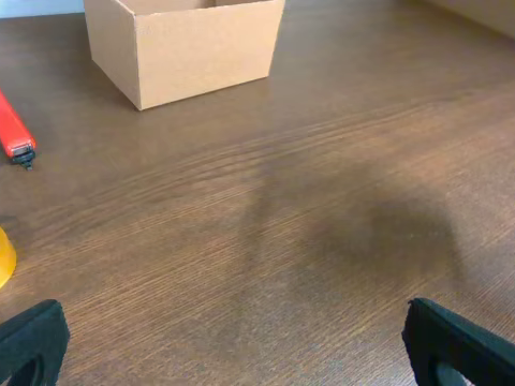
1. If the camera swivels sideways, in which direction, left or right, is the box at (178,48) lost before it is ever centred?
Right
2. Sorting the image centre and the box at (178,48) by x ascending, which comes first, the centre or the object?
The object
